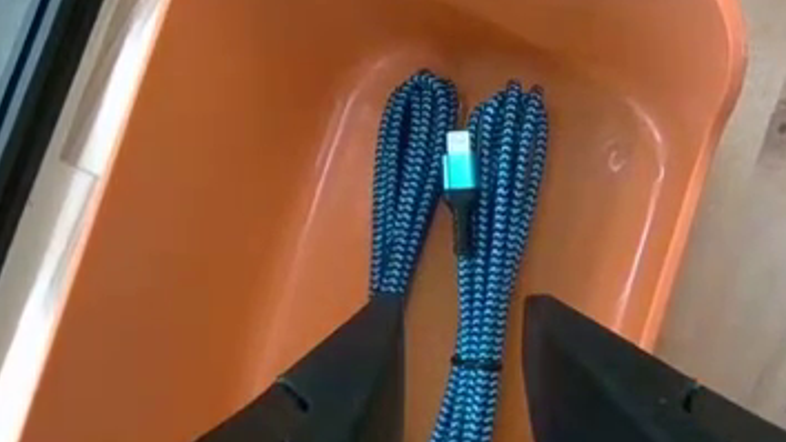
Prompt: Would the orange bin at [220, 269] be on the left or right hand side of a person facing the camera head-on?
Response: right

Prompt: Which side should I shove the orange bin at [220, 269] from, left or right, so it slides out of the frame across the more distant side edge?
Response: left

